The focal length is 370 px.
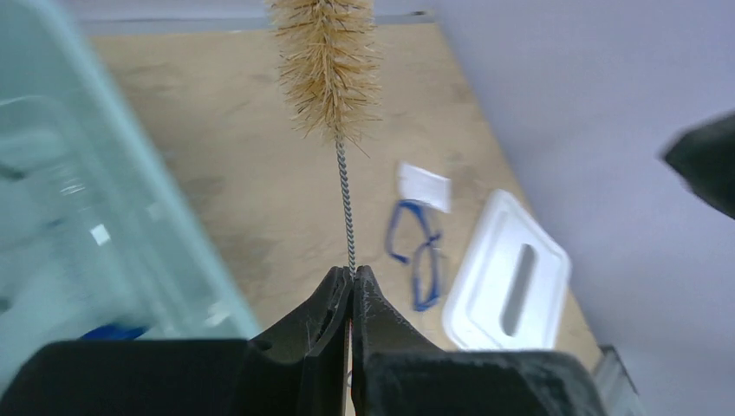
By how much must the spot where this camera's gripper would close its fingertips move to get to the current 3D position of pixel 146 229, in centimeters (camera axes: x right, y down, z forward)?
(-17.9, -1.0, 15.7)

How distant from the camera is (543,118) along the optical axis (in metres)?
0.65

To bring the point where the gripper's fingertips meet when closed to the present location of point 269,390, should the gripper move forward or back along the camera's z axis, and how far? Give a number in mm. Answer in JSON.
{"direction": "back", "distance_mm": 107}

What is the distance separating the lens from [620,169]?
58.7 cm

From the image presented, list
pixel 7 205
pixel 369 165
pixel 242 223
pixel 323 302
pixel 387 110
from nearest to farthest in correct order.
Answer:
pixel 323 302 < pixel 7 205 < pixel 242 223 < pixel 369 165 < pixel 387 110

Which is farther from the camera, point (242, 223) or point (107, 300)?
point (242, 223)

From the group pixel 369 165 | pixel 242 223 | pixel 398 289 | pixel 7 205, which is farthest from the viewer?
pixel 369 165

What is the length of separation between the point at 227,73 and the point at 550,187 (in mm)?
566

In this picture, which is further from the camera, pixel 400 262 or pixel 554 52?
pixel 554 52

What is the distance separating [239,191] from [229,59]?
171 mm

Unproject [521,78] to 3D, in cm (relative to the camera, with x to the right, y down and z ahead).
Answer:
(26.1, -23.4, 65.3)

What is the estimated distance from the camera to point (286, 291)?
0.41 metres

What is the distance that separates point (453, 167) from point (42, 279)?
52.5 centimetres

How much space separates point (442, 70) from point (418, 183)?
25.3cm

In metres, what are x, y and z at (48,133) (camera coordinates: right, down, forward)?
(-0.275, -0.067, 0.313)

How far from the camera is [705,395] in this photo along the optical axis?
1.999 feet

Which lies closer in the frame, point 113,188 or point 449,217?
point 113,188

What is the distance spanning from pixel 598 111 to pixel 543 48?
13.6 centimetres

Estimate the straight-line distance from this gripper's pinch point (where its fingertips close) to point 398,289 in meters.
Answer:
0.35

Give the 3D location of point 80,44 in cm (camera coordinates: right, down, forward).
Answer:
(-18.4, -10.5, 23.1)

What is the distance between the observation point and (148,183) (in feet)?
0.77

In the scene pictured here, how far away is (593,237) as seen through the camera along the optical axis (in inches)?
25.68

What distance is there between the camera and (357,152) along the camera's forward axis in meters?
0.52

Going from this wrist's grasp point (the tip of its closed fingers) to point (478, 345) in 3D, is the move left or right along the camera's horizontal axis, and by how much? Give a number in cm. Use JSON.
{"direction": "right", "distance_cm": 15.4}

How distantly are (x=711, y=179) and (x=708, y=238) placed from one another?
0.53 m

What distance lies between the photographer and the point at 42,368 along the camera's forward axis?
31 millimetres

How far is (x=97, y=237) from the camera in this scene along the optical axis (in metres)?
0.32
